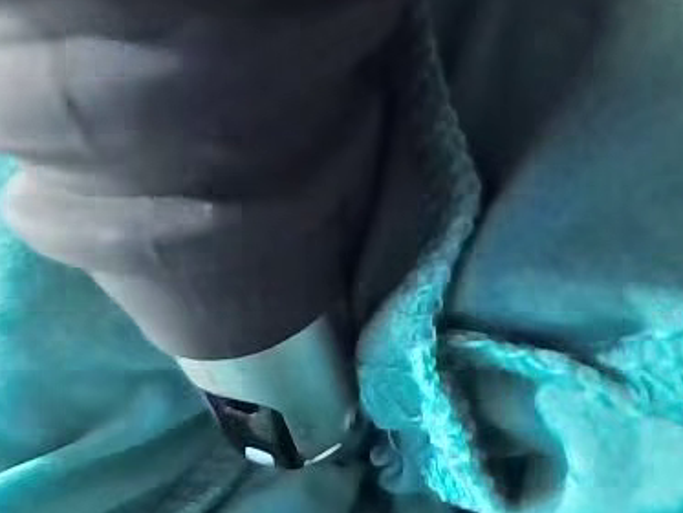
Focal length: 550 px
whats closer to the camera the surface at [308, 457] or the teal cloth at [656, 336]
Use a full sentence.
The nearer to the camera, of the surface at [308, 457] and the teal cloth at [656, 336], is the teal cloth at [656, 336].

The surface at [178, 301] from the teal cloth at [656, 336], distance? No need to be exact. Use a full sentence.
Measured point to point, the surface at [178, 301] and the teal cloth at [656, 336] are 5 cm apart.

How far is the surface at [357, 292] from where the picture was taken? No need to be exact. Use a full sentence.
As far as I can tell, the surface at [357, 292] is 7 cm from the camera.

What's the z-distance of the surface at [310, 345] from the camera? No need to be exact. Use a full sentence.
The surface at [310, 345] is at a depth of 7 cm.

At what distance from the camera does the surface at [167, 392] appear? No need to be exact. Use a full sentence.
The z-distance from the camera to the surface at [167, 392] is 9 cm.

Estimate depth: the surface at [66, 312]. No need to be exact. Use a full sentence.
The distance between the camera and the surface at [66, 312] comes out to 8 cm.

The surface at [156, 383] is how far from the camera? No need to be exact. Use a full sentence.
From where the picture was taken, the surface at [156, 383] is about 9 cm away.

